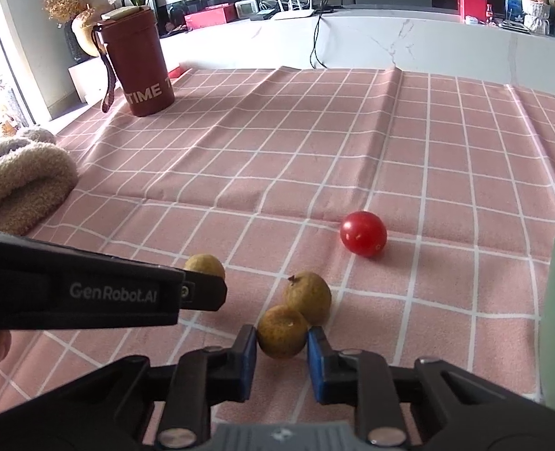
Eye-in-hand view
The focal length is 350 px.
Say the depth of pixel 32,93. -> 79.3 inches
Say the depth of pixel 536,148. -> 10.7 inches
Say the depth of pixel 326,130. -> 13.4 inches
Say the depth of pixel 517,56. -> 45.6 inches
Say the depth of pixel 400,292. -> 7.4 inches
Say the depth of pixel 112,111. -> 21.2 inches
